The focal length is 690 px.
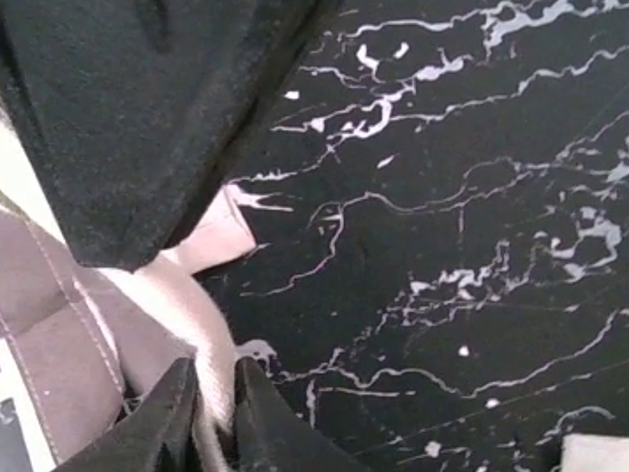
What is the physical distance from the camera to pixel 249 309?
0.321 m

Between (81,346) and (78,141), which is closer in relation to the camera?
(78,141)

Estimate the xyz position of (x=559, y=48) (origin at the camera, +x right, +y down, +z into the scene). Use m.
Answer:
(0.135, -0.104, 0.410)

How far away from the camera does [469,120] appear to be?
1.252 feet

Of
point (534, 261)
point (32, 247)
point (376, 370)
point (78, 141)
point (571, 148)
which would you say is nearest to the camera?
point (78, 141)

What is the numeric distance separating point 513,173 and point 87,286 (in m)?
0.223

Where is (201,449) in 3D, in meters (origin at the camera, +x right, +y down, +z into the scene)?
(-0.018, 0.034, 0.106)

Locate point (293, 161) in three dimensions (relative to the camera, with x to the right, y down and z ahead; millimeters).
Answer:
(-12, -37, 354)

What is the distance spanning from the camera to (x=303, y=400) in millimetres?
310

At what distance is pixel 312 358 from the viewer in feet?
1.044

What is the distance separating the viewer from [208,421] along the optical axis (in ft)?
0.365

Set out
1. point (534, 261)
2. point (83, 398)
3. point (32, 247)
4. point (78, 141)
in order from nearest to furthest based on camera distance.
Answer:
point (78, 141)
point (83, 398)
point (32, 247)
point (534, 261)

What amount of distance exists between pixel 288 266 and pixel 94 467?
252 millimetres

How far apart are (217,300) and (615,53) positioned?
0.268m

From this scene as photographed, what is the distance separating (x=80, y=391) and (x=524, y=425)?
200 mm

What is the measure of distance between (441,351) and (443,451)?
0.046m

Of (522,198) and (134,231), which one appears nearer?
(134,231)

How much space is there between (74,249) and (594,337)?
0.309m

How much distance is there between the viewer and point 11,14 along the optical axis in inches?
3.00

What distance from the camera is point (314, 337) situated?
0.322 meters

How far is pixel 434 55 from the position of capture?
15.48 inches

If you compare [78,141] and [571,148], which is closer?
[78,141]

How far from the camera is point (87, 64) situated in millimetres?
77
